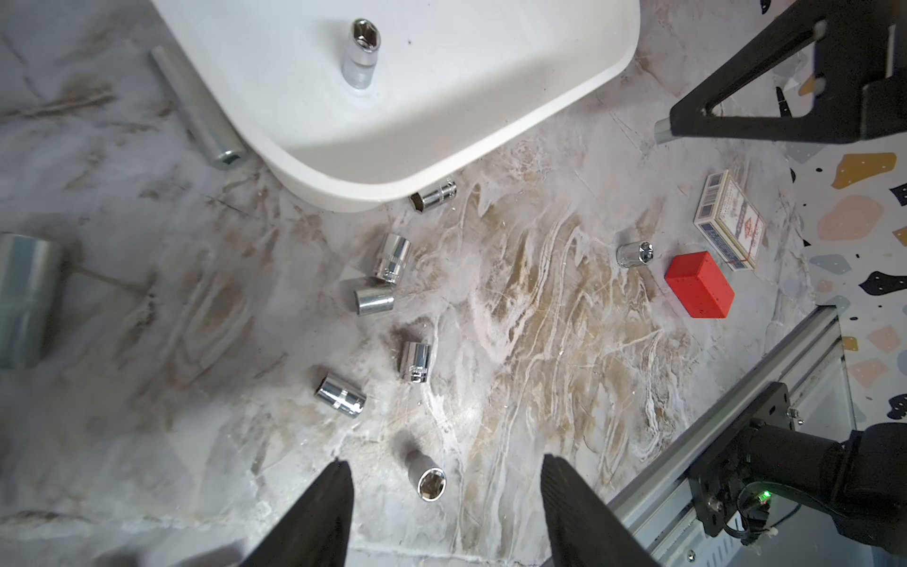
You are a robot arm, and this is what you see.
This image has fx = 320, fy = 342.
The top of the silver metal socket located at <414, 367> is 1.6 centimetres above the work surface.
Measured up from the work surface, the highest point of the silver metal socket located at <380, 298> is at 1.5 centimetres.
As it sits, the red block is 2.9 centimetres tall.
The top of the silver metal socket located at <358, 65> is 3.1 centimetres above the work surface.
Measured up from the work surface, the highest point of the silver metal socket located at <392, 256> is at 1.7 centimetres.
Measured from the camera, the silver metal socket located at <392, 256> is 17.6 centimetres away.
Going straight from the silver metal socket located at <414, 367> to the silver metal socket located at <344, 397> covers 3.9 centimetres.
